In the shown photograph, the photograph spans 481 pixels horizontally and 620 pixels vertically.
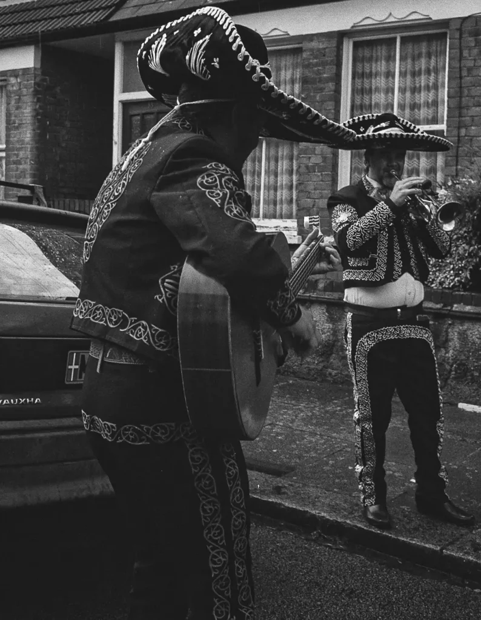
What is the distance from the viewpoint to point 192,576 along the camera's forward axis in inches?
88.5

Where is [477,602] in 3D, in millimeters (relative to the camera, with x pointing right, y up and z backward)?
(1025, -1269, -3611)

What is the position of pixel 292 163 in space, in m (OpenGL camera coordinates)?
(0.60, 1.67, -9.52)

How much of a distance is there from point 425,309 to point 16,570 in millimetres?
4568

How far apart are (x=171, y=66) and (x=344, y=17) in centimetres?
700

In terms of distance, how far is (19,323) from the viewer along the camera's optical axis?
3.38 meters

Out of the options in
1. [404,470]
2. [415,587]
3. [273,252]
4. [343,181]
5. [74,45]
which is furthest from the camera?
[74,45]

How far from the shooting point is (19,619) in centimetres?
326

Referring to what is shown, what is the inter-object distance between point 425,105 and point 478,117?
734 millimetres

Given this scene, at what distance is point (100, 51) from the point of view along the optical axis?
11531 millimetres

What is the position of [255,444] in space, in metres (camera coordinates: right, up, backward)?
(0.11, -0.94, -5.86)

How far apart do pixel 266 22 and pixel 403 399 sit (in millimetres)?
6223

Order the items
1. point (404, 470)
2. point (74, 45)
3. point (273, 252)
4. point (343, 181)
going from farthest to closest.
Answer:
point (74, 45) → point (343, 181) → point (404, 470) → point (273, 252)

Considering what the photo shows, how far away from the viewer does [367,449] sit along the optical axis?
4.22 meters

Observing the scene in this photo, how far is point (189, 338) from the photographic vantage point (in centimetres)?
213

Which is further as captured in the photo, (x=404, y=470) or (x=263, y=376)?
(x=404, y=470)

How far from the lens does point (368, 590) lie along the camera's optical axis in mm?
3693

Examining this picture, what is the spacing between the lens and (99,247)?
2.28m

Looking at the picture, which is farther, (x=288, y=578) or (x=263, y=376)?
(x=288, y=578)

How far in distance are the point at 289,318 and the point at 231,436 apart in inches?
14.4

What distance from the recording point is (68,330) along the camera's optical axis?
3512 millimetres

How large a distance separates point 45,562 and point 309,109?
244 cm

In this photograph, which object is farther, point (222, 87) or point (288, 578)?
point (288, 578)
